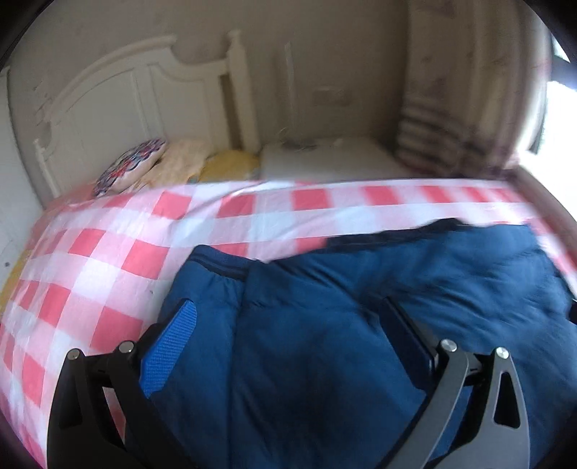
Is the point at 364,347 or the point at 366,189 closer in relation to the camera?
the point at 364,347

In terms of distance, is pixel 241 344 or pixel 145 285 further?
pixel 145 285

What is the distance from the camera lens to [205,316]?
0.504 ft

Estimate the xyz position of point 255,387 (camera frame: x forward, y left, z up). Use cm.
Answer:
(12.0, 2.1, -9.7)

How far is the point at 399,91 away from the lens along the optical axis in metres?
0.825

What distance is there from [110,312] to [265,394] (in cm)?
20.3

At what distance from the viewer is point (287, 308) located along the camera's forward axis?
0.524 ft

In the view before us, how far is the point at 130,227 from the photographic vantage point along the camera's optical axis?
0.278 meters

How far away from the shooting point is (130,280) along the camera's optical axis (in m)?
0.227

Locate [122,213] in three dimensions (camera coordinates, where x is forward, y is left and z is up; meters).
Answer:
(0.290, 0.270, 0.039)

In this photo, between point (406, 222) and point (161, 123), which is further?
point (161, 123)

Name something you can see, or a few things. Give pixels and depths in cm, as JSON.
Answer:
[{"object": "white headboard", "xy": [126, 94], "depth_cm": 67.4}, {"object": "striped curtain", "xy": [450, 126], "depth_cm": 57.9}, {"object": "patterned pillow", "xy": [130, 166], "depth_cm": 62.1}, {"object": "large dark blue padded garment", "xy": [360, 307], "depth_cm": 15.6}]

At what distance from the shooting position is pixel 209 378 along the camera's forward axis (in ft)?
0.397

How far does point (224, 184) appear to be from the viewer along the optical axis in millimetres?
388

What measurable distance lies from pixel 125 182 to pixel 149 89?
48.7 centimetres

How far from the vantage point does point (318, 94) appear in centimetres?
84.9

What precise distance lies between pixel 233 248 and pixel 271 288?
12.3 cm

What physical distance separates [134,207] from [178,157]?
546mm
